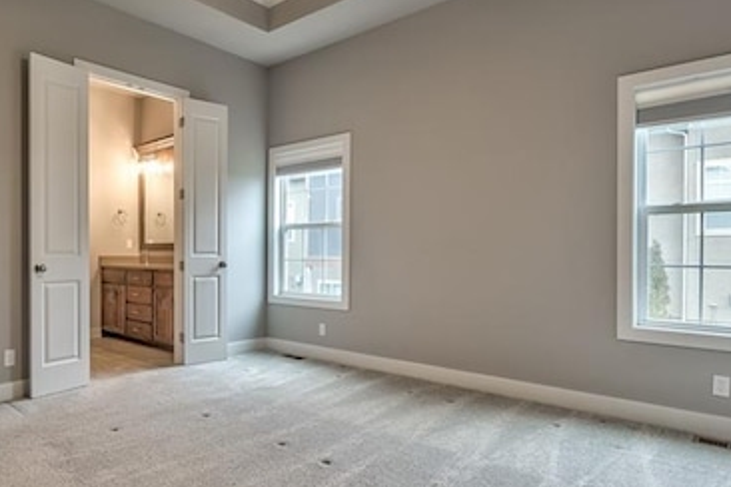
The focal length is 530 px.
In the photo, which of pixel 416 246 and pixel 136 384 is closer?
pixel 136 384

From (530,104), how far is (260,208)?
2.78 metres

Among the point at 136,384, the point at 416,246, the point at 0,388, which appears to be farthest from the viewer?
the point at 416,246

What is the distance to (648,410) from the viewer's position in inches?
143

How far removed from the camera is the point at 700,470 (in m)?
2.93

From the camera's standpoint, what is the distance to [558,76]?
13.1 feet

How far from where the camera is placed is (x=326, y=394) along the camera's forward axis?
12.9 ft

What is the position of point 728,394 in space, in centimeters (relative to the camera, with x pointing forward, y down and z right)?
(344, 87, 202)

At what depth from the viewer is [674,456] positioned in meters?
3.10

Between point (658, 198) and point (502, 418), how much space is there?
1710 mm

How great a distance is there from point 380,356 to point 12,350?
2994mm

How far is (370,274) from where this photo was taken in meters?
4.90

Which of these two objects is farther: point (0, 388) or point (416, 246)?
point (416, 246)

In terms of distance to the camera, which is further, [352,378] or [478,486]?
[352,378]

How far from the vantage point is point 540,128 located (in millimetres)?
4060

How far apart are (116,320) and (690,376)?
18.4 ft

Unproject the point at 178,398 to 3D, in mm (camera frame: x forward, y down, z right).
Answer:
(3611, 1124, -1365)

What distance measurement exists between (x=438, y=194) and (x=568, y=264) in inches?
44.3

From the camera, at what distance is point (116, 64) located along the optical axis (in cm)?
417

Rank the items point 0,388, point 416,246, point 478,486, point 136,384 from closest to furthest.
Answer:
point 478,486, point 0,388, point 136,384, point 416,246

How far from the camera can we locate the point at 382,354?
4.78m

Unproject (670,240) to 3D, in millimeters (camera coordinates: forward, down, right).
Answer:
(3734, -12, 1854)

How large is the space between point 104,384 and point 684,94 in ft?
14.6
